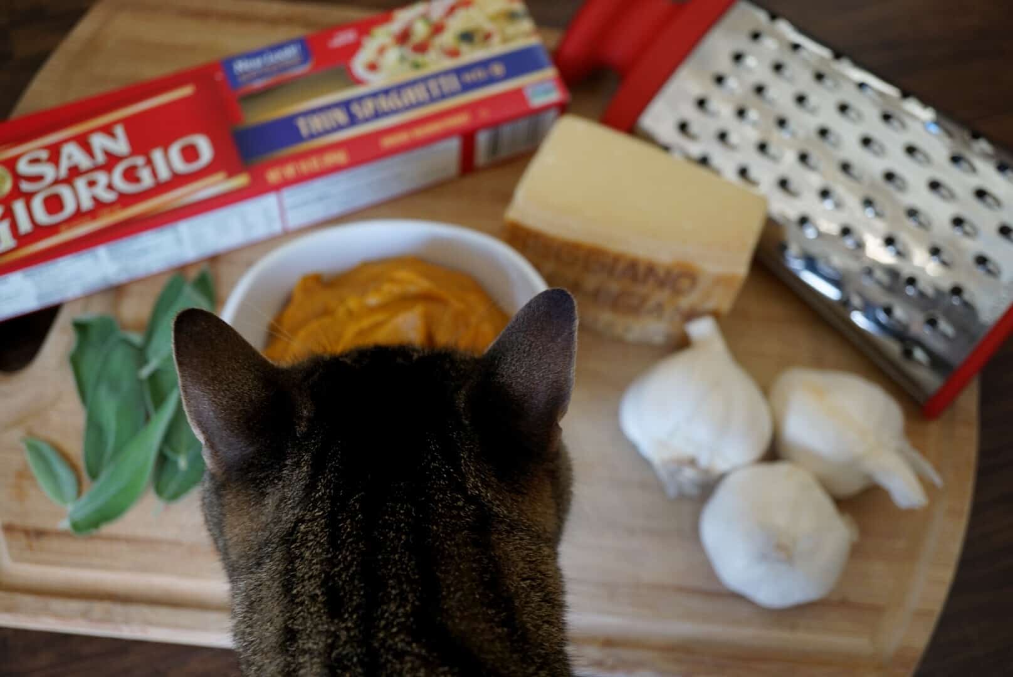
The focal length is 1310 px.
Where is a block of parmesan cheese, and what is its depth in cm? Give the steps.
Pixel: (632, 230)
Edges: (523, 177), (741, 283)
Span in pixels = sqrt((741 - 523)^2 + (283 - 177)^2) = 242 px
True span ≈ 9.5 cm
Distance = focal length * true span / span in pixels = 1310 * 9.5 / 242 = 51.4 cm
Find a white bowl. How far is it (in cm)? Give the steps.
Pixel: (374, 246)
Edges: (240, 280), (526, 259)
Span in pixels = sqrt((526 - 240)^2 + (280 - 259)^2) = 287 px
True span ≈ 10.9 cm
Distance = focal length * true span / span in pixels = 1310 * 10.9 / 287 = 49.8 cm
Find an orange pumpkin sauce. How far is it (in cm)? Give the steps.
Pixel: (386, 311)
Edges: (274, 320), (493, 303)
Span in pixels = sqrt((493 - 274)^2 + (320 - 303)^2) = 220 px
True span ≈ 8.1 cm
Distance = focal length * true span / span in pixels = 1310 * 8.1 / 220 = 48.2 cm
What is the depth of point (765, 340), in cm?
54.8
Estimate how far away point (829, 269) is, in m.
0.53
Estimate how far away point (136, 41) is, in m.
0.59
